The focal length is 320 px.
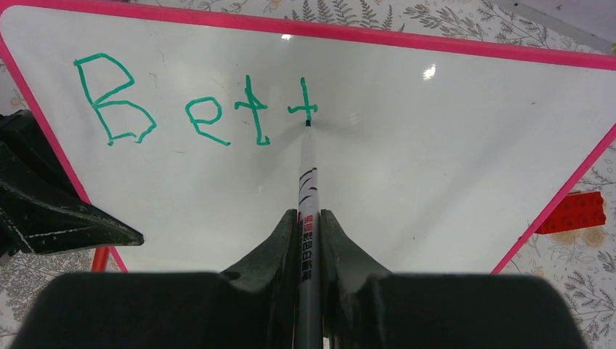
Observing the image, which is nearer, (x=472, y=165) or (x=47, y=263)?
(x=472, y=165)

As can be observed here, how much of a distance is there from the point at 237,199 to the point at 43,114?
0.421 ft

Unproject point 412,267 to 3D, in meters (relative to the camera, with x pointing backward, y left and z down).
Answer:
(-0.274, -0.089, 0.078)

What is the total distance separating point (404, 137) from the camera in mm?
178

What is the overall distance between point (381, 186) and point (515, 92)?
0.089 m

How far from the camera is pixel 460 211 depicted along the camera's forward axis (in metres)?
0.221

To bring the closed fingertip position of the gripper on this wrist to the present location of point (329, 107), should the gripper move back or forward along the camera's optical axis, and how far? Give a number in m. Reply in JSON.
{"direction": "forward", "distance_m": 0.021}

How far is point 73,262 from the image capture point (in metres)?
0.344

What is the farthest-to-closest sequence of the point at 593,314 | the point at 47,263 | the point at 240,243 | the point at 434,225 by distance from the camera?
the point at 593,314 → the point at 47,263 → the point at 240,243 → the point at 434,225

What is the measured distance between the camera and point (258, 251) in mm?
95

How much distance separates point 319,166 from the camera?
0.643ft

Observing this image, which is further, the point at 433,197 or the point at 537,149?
the point at 433,197

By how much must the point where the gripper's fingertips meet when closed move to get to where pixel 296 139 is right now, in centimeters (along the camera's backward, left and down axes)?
(-3.7, 0.8, -4.1)

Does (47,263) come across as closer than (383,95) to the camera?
No

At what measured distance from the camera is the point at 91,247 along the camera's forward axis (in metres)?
0.257

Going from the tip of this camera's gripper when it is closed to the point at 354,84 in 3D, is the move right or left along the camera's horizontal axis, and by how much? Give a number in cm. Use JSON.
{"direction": "right", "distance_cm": 2.3}

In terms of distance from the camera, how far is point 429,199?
0.700 ft

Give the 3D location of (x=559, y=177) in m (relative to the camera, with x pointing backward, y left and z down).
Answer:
(-0.197, -0.158, 0.000)

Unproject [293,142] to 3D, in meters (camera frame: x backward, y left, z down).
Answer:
(-0.188, 0.011, -0.022)

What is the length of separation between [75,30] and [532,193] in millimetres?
285

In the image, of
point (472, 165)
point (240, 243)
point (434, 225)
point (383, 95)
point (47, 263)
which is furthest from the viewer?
point (47, 263)

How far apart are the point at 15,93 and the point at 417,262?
45.6 centimetres

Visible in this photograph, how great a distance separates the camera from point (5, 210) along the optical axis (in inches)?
8.60

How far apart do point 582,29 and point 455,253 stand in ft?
1.246

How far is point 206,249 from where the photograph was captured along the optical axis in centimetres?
26.9

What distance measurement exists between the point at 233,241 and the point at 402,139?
0.158 meters

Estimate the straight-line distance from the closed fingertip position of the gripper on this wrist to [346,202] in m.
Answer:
0.073
